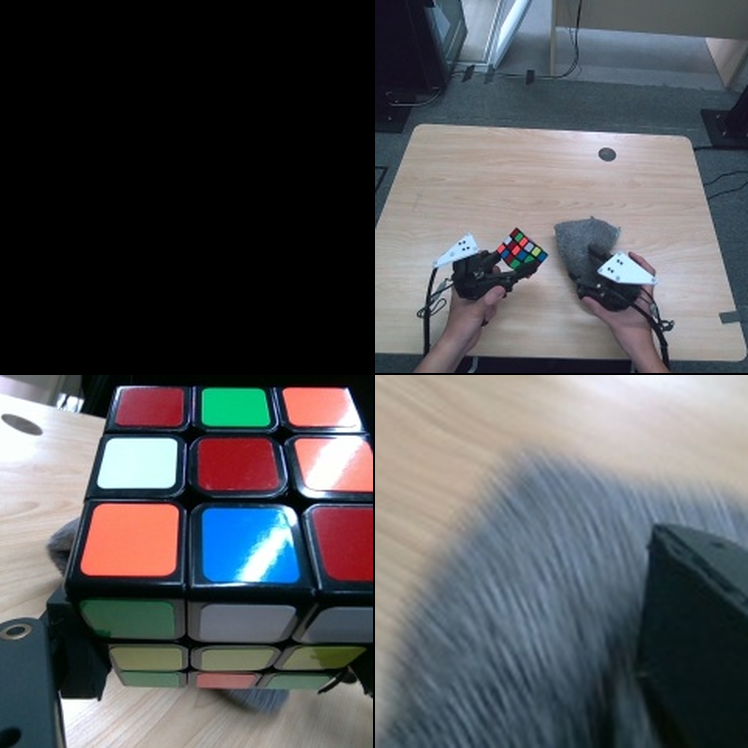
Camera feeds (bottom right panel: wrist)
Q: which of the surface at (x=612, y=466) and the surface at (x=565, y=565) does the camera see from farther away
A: surface at (x=612, y=466)
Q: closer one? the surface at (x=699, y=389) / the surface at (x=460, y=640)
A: surface at (x=460, y=640)
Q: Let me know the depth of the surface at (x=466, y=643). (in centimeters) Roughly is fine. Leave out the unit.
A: 11
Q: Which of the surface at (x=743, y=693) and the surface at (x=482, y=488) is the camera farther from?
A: surface at (x=482, y=488)
